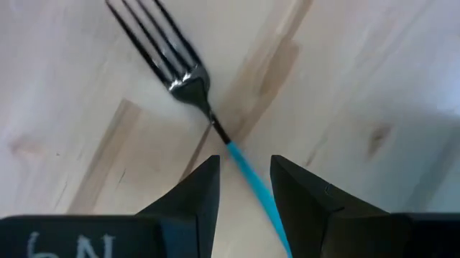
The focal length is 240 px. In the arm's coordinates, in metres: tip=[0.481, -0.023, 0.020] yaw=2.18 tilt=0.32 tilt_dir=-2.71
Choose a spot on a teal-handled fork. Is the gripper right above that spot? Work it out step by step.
Teal-handled fork: at (192, 87)
Going straight down, the gripper lands at: (247, 161)
Offset right in the image ≈ -0.028 m
Offset up in the image ≈ 0.039 m
Image right, in the arm's axes = (cos(yaw), sin(yaw)) = (cos(2.18), sin(2.18)) = (-0.572, 0.820)
Image up, in the arm's axes = (-sin(yaw), cos(yaw)) = (-0.820, -0.572)
Move = offset right · image right + offset up · image up = -0.028 · (-0.572, 0.820) + 0.039 · (-0.820, -0.572) = (-0.016, -0.045) m
Goal = tip + move = (0.481, -0.023) + (-0.016, -0.045) = (0.465, -0.068) m
Distance to move = √((-0.016)² + (-0.045)²) = 0.048 m
Lined up (within 0.02 m)? 0.048 ≥ 0.02, so no
